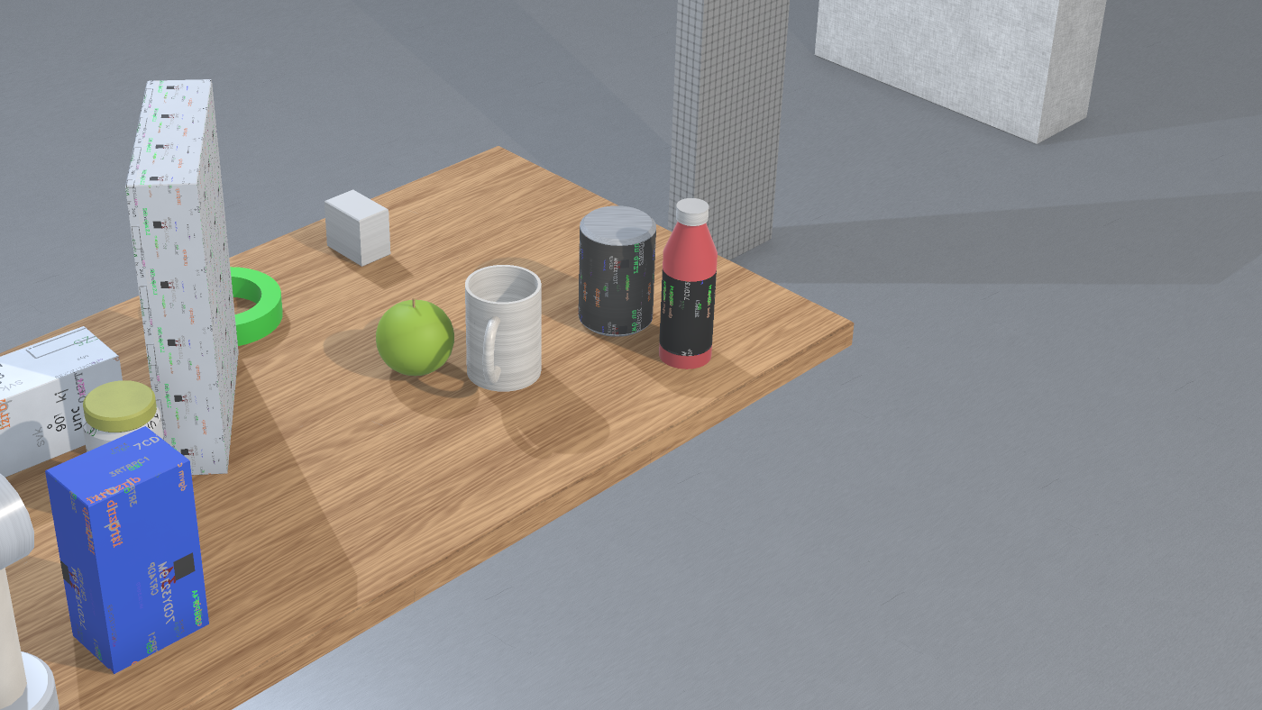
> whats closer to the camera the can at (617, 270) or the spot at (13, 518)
the spot at (13, 518)
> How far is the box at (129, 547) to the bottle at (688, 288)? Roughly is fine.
approx. 0.6 meters
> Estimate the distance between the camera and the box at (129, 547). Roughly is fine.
approx. 1.4 meters
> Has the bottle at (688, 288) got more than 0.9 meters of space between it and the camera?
yes
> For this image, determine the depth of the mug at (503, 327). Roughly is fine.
approx. 1.8 meters
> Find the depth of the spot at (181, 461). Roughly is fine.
approx. 1.5 meters
